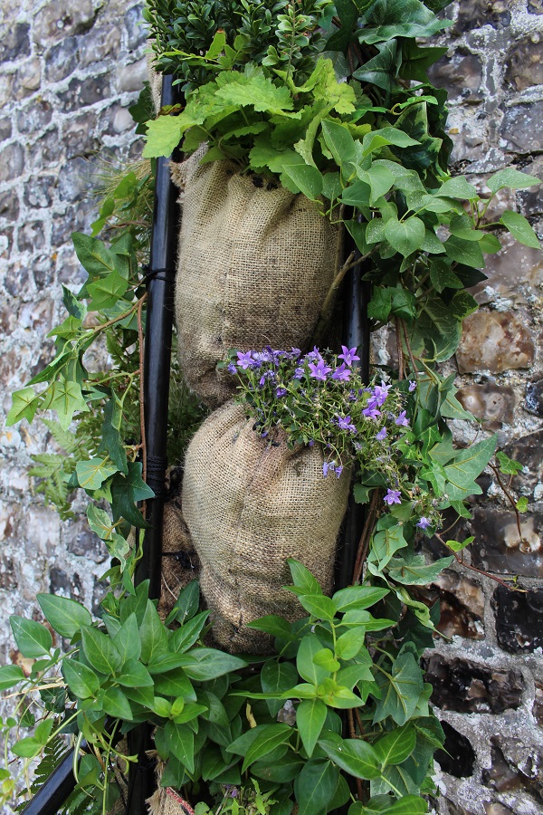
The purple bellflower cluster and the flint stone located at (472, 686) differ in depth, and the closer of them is the purple bellflower cluster.
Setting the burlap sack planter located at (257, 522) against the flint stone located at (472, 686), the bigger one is the burlap sack planter.
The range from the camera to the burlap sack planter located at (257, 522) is eight hundred eight millimetres.
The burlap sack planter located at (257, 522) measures one hundred forty-nine millimetres across.
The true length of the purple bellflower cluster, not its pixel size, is two hundred forty-four millimetres.
